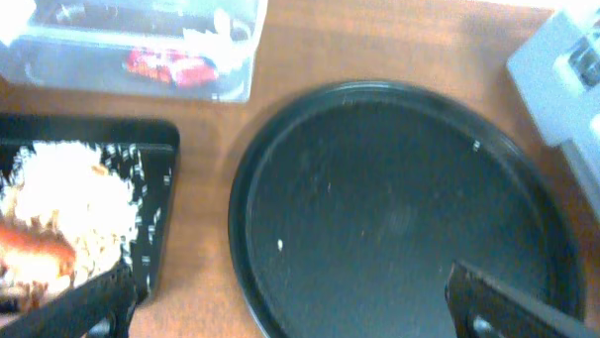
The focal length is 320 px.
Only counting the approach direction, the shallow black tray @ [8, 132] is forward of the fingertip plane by 0.25 m.
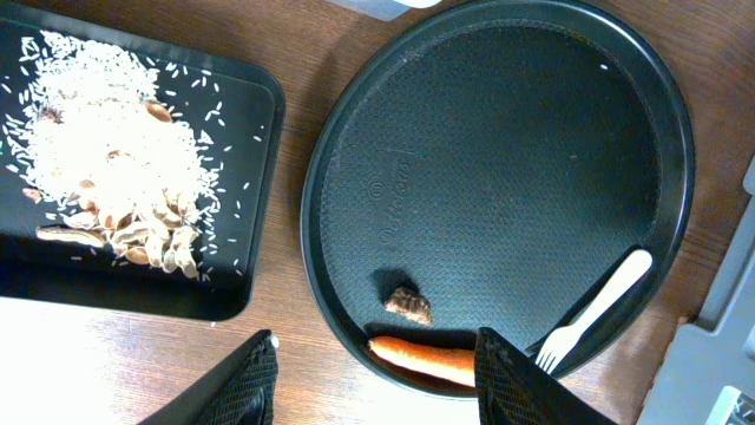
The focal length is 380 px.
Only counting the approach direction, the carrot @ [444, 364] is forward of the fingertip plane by 0.18 m.
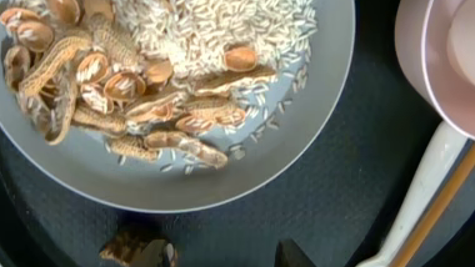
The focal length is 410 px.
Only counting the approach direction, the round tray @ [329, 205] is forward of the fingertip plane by 0.14 m.
